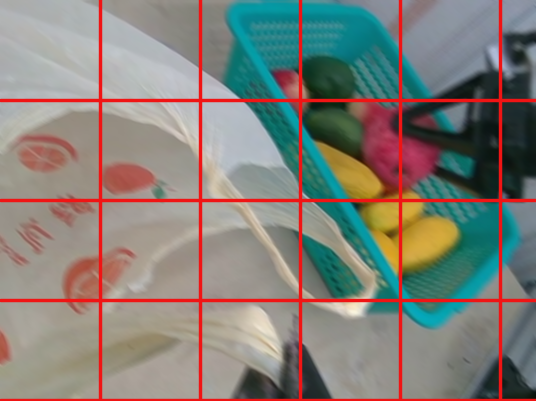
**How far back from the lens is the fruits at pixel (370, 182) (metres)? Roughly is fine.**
0.51 metres

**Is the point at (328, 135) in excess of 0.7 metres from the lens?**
No

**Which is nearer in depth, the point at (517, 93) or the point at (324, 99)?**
The point at (517, 93)

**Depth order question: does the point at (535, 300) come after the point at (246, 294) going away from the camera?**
Yes

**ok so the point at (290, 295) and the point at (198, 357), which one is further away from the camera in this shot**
The point at (290, 295)

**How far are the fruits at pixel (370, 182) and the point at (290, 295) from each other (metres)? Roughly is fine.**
0.16 metres

